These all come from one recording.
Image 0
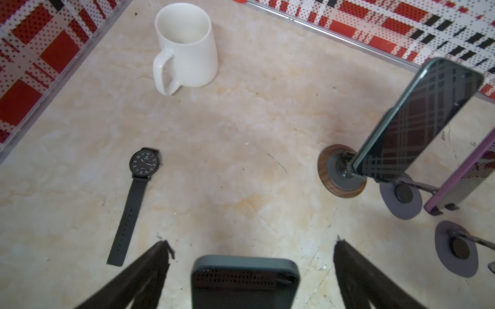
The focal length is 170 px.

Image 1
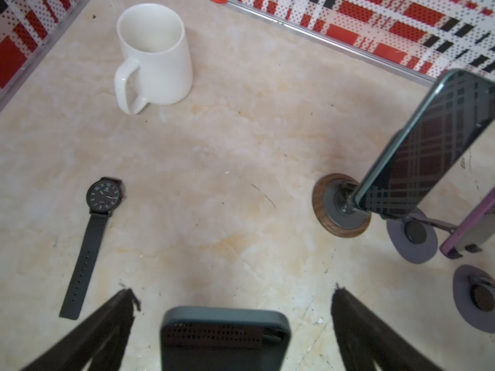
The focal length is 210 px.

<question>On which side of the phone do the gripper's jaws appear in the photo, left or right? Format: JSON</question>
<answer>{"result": "left"}</answer>
